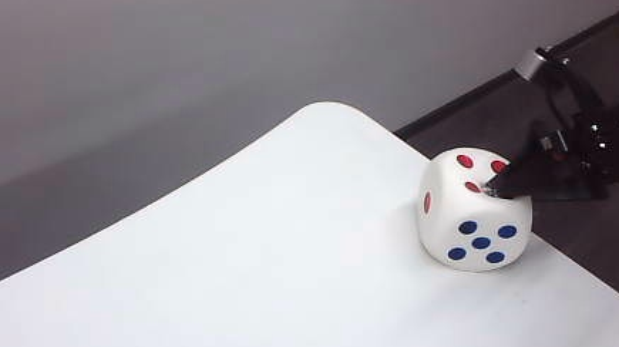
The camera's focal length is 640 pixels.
Along the viewing direction, how far away is the die located at (473,229) in inches? Number only.
21.7
Determine whether the die located at (473,229) is narrower than 8 in. Reply YES or NO.
YES
